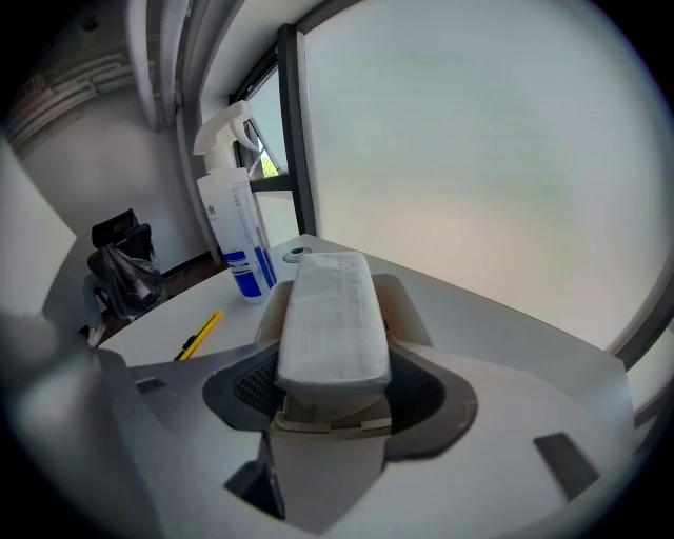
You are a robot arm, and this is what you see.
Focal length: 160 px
<question>hey which is further back, the surface at (x=197, y=318) or the surface at (x=211, y=220)</question>
<answer>the surface at (x=197, y=318)</answer>
<question>From the camera, how far is the tissues?</question>
<answer>roughly 8.5 cm</answer>
<question>What's the distance from my viewpoint to the surface at (x=417, y=152)?</question>
<answer>roughly 41.8 cm</answer>
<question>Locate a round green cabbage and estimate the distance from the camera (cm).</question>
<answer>not in view</answer>
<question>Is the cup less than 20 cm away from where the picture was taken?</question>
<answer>not in the image</answer>
